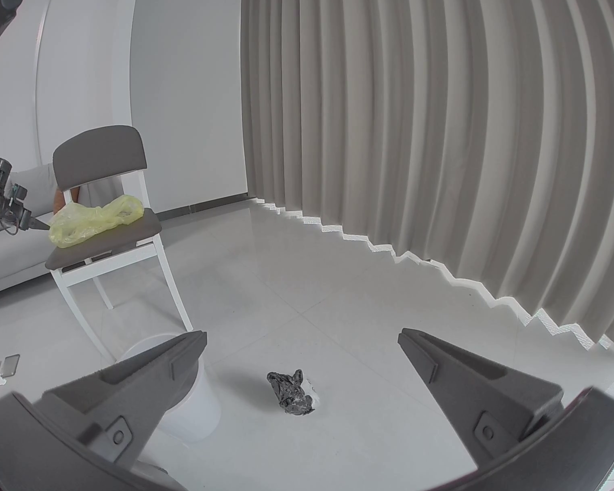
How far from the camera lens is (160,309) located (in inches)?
32.30

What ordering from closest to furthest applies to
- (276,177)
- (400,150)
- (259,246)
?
(400,150) → (259,246) → (276,177)

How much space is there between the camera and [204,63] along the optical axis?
1.505 metres

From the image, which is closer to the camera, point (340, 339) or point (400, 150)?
point (340, 339)

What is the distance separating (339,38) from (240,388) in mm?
1843

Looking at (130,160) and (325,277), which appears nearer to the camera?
(130,160)

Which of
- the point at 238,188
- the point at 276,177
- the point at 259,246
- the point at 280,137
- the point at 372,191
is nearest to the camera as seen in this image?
the point at 372,191

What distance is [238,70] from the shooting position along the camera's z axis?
5.751 ft

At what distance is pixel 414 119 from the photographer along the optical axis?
84.4 centimetres

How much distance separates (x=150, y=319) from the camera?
0.764 metres

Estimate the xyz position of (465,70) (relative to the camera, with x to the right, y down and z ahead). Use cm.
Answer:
(72.2, -75.7, 60.4)

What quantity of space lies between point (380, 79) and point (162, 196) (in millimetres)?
2065

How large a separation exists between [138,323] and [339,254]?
3.669ft

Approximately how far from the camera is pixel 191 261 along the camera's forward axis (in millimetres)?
1203

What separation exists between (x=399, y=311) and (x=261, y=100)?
2021mm

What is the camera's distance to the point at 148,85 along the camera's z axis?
50.49 inches

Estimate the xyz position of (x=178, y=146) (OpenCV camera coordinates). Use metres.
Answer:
(-1.253, -0.951, 1.700)

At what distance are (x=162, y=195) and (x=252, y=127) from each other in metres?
1.147

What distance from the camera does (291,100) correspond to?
1.449 metres

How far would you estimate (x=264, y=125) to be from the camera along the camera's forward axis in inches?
70.20

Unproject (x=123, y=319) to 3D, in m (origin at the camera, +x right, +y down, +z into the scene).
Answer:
(-0.832, 0.355, 0.736)

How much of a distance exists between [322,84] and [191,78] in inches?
55.47

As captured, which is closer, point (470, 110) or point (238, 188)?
point (470, 110)
